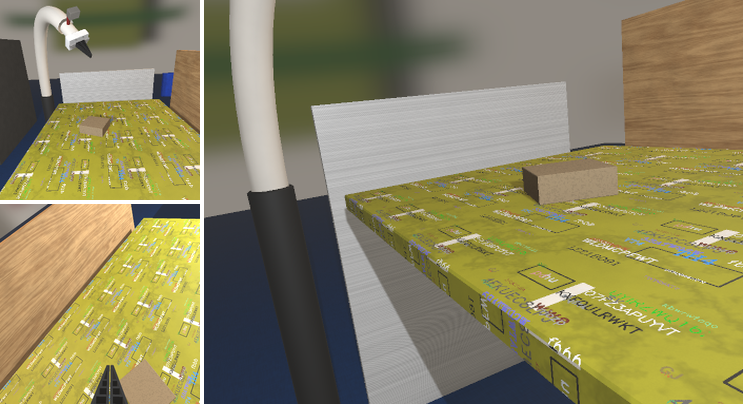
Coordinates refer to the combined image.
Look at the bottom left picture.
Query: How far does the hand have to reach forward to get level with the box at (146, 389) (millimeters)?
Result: Roughly 187 millimeters ahead of the tips.
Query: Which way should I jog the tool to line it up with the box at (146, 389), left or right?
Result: Looks like right.
